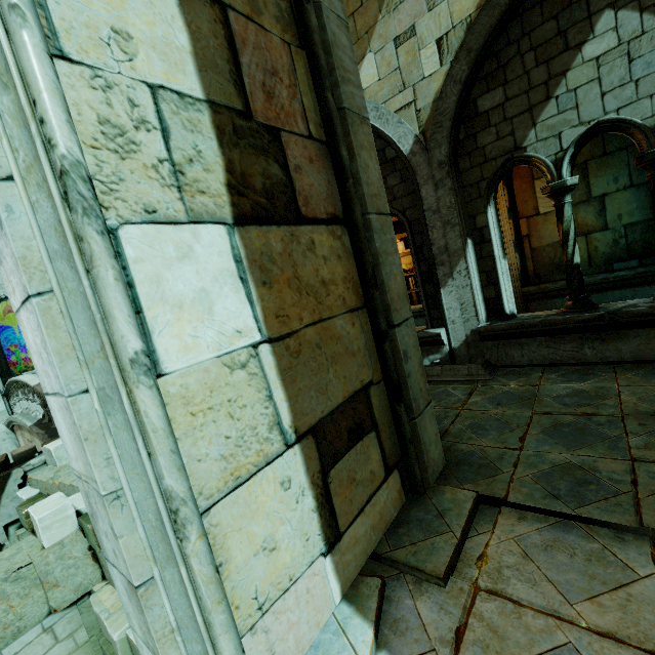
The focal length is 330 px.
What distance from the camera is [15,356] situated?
80.1 feet

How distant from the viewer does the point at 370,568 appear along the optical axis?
241cm

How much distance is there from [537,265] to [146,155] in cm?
886

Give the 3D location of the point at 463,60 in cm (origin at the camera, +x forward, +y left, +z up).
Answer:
(478, -198, 388)

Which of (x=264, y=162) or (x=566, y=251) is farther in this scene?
(x=566, y=251)

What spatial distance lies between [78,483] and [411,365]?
8.06 ft

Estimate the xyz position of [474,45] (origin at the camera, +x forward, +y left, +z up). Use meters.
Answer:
(4.66, -2.08, 4.00)

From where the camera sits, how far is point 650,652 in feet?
5.22

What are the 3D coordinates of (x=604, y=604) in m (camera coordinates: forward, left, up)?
(1.82, -1.53, -1.53)

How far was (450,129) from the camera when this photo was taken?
508 centimetres

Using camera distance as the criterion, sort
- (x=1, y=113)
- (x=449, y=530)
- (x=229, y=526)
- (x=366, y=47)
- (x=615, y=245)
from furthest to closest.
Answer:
(x=615, y=245) → (x=366, y=47) → (x=449, y=530) → (x=229, y=526) → (x=1, y=113)

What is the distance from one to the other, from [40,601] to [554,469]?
6.01m

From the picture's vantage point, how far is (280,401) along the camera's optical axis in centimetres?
196

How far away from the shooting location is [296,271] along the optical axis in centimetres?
219

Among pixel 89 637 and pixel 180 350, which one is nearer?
pixel 180 350

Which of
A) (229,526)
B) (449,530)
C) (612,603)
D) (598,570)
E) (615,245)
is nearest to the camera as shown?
(229,526)

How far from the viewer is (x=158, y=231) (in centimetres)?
152

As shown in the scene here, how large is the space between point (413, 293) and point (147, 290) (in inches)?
355

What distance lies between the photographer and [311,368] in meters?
2.19

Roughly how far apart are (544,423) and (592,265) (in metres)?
5.78

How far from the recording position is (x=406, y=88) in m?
5.40

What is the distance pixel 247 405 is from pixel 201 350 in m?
0.40

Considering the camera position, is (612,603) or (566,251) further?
(566,251)
